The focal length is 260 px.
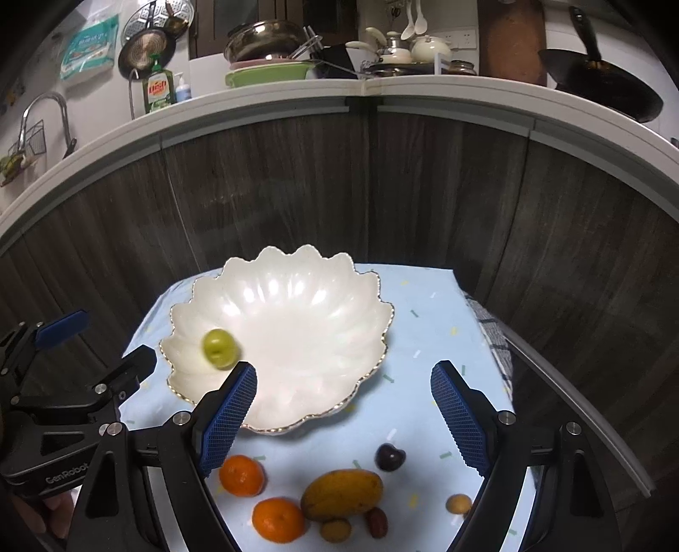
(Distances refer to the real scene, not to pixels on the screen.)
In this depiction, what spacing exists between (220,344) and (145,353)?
6.53 inches

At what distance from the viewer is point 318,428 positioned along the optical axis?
0.253 metres

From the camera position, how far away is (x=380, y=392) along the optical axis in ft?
0.926

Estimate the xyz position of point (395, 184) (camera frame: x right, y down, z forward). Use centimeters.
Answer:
(11.5, -23.4, 52.7)

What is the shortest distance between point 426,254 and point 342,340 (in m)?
0.299

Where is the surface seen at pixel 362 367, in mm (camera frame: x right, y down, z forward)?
(21, 80, 270)

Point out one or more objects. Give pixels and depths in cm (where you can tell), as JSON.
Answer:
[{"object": "dark cherry", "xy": [389, 457], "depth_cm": 20.5}, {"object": "checked towel", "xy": [492, 336], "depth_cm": 32.9}, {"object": "reddish-brown oval fruit", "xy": [377, 522]}, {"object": "green dish-soap bottle", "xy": [160, 89]}, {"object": "wok", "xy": [607, 91]}, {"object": "mango", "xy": [342, 495], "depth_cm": 17.0}]

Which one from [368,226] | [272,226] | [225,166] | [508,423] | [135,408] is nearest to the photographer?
[508,423]

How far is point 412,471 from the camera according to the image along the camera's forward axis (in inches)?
8.13

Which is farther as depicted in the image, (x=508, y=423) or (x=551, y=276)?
(x=551, y=276)

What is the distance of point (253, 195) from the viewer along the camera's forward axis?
1.623ft

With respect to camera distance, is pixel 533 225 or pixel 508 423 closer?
pixel 508 423

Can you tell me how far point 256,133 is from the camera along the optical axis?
419 millimetres

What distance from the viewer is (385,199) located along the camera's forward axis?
0.582 metres

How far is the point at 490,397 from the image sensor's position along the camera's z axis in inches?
9.97

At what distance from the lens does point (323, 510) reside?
0.534 feet

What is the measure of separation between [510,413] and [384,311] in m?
0.230

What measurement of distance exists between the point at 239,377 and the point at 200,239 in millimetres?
486
